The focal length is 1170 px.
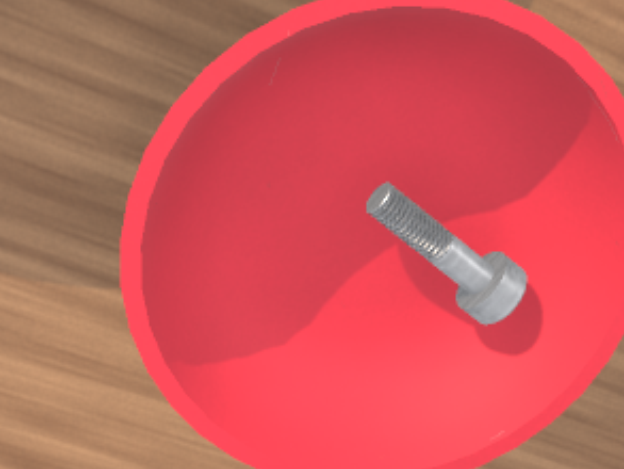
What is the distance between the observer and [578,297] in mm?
193

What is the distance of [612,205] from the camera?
18.4 centimetres

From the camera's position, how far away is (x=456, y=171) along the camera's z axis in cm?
19.2

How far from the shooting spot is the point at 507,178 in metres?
0.193

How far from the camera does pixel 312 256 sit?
194mm

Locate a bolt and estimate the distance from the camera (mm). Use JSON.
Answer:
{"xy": [475, 276], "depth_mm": 189}

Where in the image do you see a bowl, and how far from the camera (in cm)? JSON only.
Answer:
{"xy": [335, 293], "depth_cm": 19.7}

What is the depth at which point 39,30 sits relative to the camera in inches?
7.00

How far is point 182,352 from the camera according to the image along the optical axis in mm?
183
